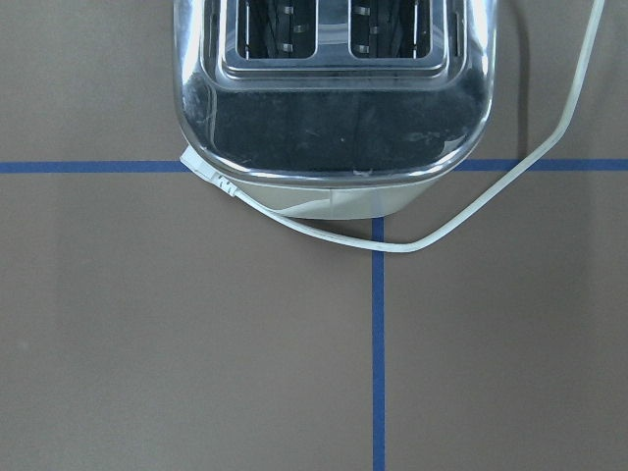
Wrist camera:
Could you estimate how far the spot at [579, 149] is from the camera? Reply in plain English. It's 37.8cm away.
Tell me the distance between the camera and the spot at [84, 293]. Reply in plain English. About 38.8cm from the camera.
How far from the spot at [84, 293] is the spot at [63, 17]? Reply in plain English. Roughly 24.7cm in a straight line.
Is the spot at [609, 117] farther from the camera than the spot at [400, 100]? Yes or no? yes
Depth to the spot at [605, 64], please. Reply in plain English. Maybe 38.1cm.
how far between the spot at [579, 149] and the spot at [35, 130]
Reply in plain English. ~46.6cm
